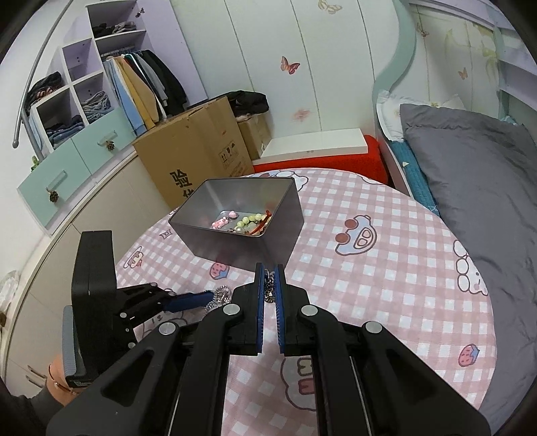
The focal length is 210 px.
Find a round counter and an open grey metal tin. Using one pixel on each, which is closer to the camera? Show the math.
Round counter: pixel (396, 268), depth ≈ 18.3 cm
Open grey metal tin: pixel (285, 215), depth ≈ 21.7 cm
Comparison: 18.3 < 21.7
Closer to the camera: round counter
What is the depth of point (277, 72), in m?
1.08
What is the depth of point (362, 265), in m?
0.20
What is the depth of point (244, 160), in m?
1.08
